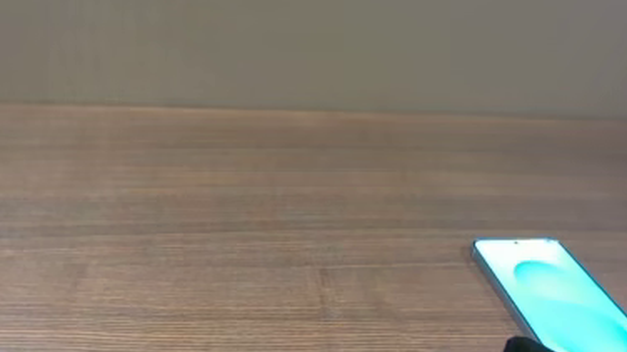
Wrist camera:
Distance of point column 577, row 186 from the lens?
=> 54.6cm
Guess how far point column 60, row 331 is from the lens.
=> 31.1cm
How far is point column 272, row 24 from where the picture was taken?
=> 59.3cm
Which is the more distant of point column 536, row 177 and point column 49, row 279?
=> point column 536, row 177
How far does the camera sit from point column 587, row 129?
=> 67.5cm
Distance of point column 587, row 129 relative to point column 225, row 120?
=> 42.1cm
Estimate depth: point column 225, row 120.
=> 59.9cm
